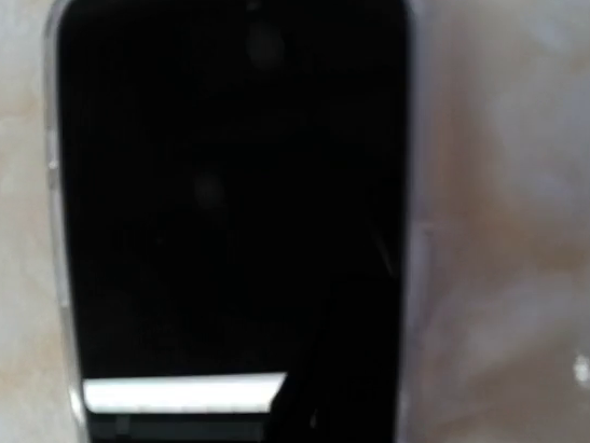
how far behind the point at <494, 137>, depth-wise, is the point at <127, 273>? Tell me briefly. Around 0.021m deeper.
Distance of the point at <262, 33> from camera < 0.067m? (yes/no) no
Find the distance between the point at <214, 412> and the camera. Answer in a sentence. The depth is 0.114m.
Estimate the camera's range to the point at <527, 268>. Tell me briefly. 0.098m or so.
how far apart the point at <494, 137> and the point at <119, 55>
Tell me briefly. Approximately 0.076m.
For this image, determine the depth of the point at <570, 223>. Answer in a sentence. I'd say 0.094m.
